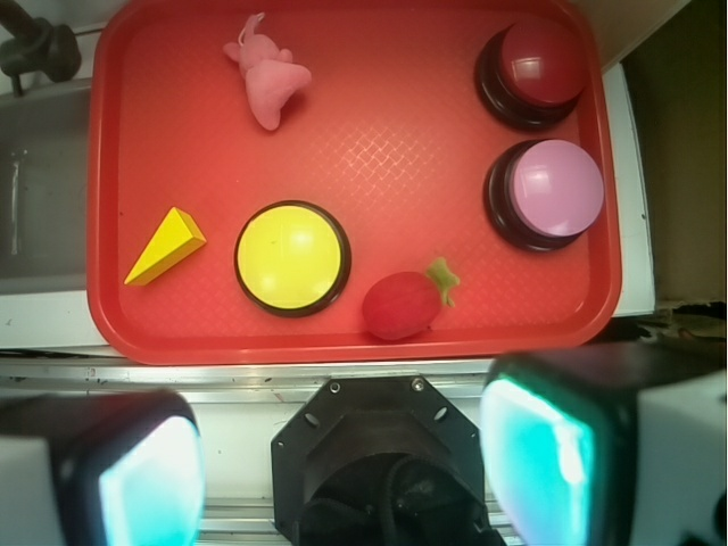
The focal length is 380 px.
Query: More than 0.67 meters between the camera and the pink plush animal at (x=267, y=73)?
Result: Nope.
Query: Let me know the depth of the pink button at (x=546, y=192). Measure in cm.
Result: 26.4
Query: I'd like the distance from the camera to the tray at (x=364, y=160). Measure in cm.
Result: 29.6
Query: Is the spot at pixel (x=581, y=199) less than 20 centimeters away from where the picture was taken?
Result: Nope.
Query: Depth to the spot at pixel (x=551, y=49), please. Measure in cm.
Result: 27.1
